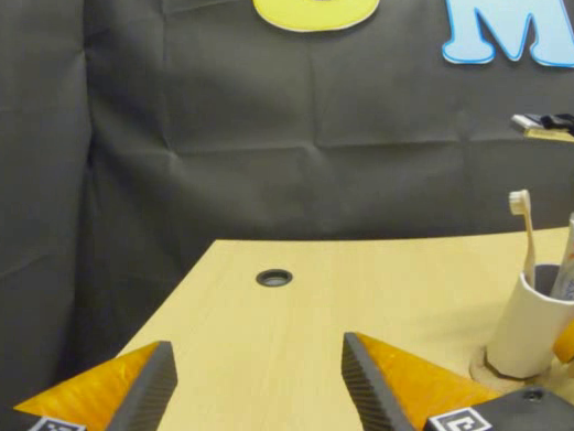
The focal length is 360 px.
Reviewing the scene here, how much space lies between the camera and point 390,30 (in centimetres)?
66.0

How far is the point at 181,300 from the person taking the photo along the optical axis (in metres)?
0.585

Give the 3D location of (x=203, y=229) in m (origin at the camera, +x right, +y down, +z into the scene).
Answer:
(-0.205, 0.042, 0.850)

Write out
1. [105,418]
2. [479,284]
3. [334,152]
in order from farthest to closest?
[334,152] → [479,284] → [105,418]

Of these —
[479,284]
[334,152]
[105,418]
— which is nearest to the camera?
[105,418]

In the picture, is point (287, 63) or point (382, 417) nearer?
point (382, 417)

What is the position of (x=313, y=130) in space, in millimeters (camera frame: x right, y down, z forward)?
(60, -209, 750)

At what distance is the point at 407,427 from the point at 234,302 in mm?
525

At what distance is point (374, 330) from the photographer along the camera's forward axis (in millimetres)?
484

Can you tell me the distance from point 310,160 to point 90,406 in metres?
0.726

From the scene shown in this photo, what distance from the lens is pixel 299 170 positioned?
78.0cm

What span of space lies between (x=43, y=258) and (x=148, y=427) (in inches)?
33.21

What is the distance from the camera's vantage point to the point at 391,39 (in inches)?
26.22

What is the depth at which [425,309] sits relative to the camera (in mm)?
517

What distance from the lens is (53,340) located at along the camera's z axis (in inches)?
29.33

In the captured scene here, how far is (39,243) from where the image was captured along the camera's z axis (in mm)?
714

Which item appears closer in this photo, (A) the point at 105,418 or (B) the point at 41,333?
(A) the point at 105,418

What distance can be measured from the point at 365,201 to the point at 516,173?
38.7 cm

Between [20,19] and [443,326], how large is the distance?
112.6 cm

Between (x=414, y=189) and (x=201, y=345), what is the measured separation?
0.578 m

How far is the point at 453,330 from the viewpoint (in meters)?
0.453

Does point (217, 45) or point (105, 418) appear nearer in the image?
point (105, 418)

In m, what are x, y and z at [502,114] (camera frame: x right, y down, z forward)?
(0.514, -0.251, 0.686)
